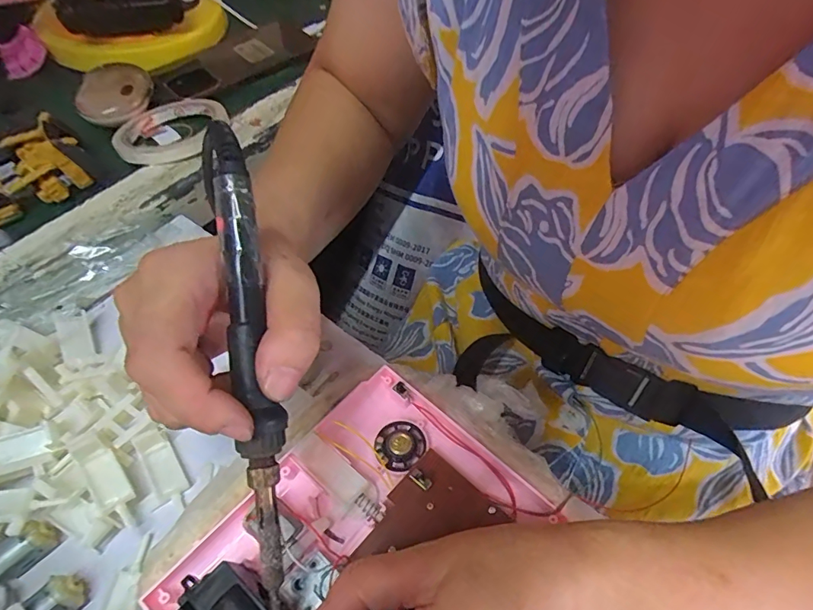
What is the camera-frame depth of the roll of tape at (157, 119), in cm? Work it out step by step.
Edges: (114, 150), (227, 112)
Real size across the line of sight ≈ 10.8 cm
Size in the image = sqrt((227 - 114)^2 + (150 - 112)^2) = 119 px
Focal length ≈ 470 px
Distance = focal length * real size / size in the image = 470 * 10.8 / 119 = 42.7 cm
